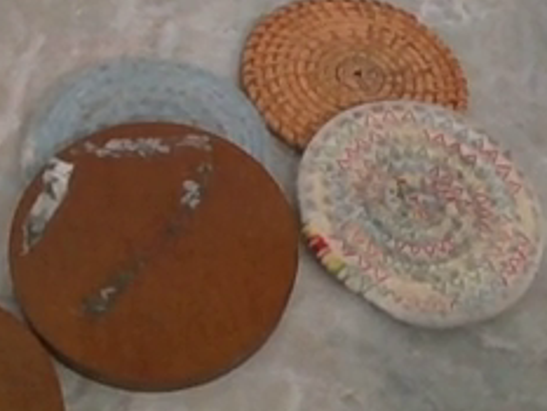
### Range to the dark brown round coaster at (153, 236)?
35.0 cm

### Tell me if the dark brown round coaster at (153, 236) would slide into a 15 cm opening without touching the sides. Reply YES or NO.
YES

